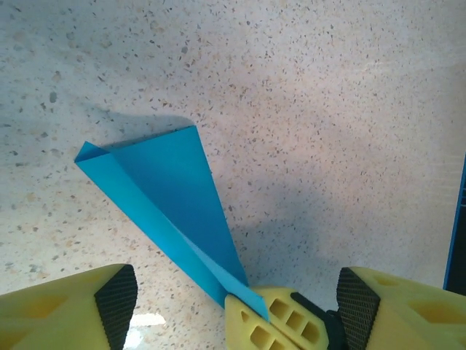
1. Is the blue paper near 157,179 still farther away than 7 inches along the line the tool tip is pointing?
No.
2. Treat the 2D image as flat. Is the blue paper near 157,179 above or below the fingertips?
Above.
